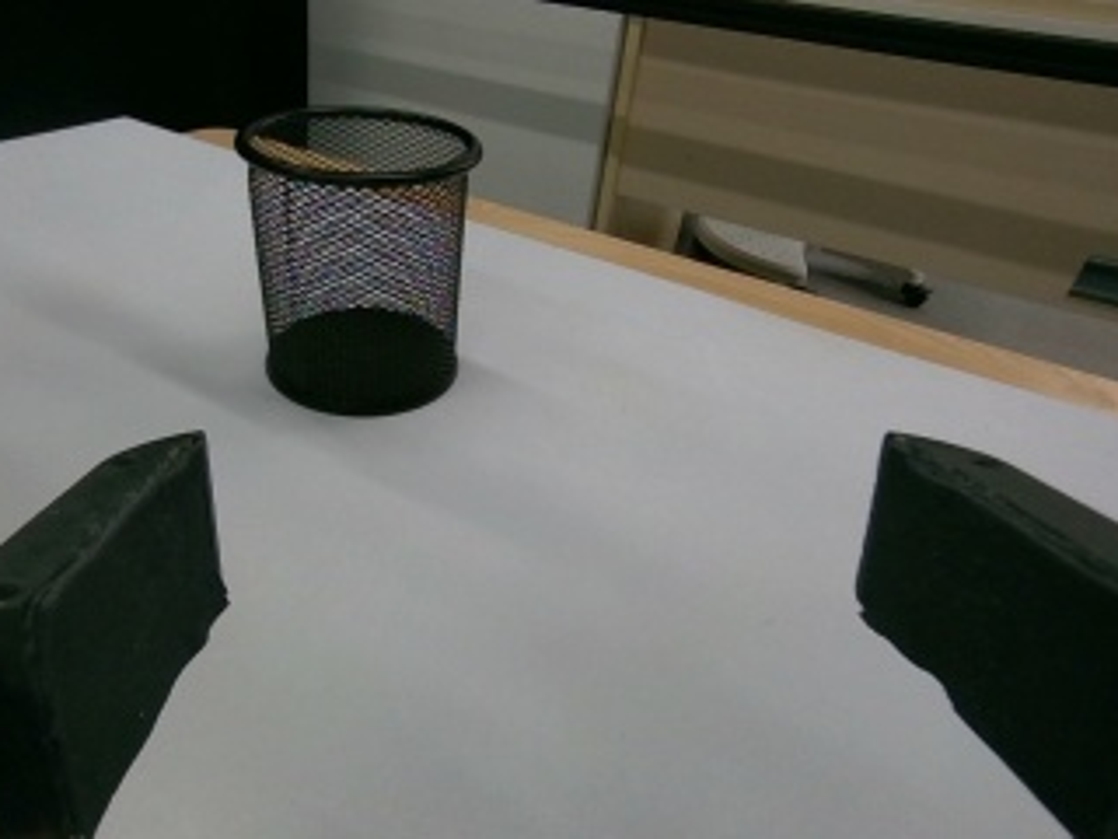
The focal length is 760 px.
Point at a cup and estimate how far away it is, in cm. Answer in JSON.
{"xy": [358, 263], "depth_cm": 26.9}
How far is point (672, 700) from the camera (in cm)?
20.5
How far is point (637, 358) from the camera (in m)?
0.359
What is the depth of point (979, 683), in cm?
7.8
